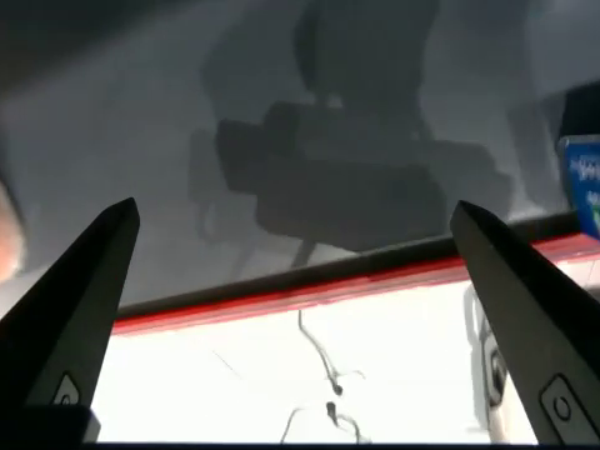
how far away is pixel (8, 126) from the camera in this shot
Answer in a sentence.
Along the camera's viewing axis, pixel (8, 126) is 22.7 cm out.
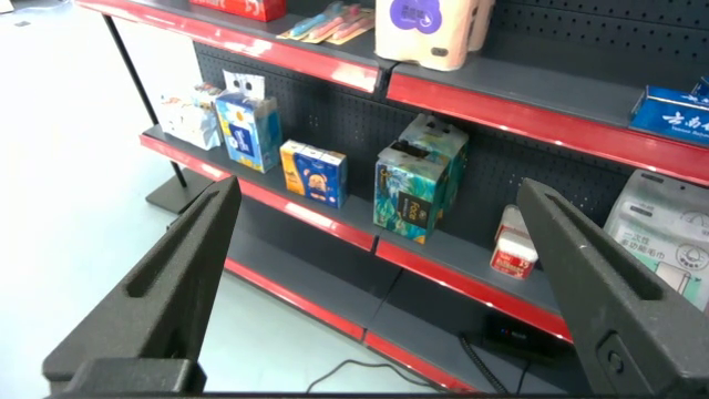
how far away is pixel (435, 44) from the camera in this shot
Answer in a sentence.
Along the camera's viewing axis, pixel (435, 44) is 55.3 cm out.
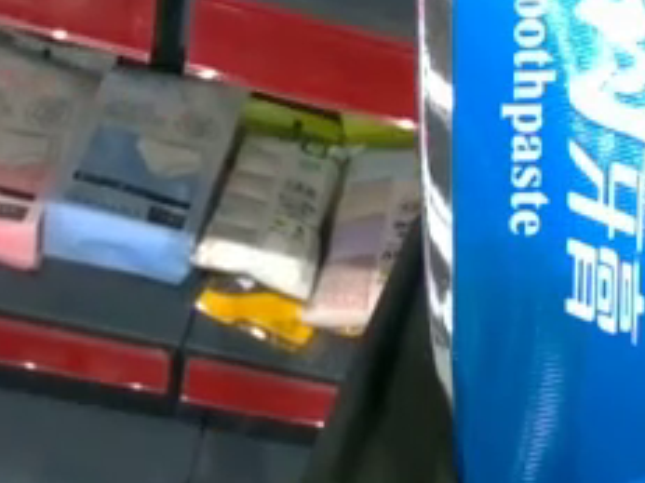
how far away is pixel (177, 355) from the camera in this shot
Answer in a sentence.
Along the camera's viewing axis, pixel (177, 355) is 79.7 cm out.
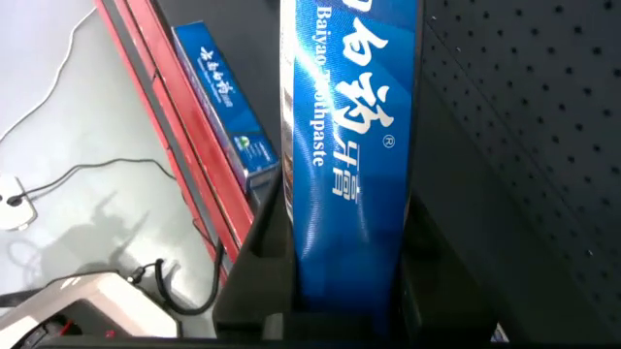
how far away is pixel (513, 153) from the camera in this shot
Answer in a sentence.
Along the camera's viewing axis, pixel (513, 153) is 38.6 cm out.
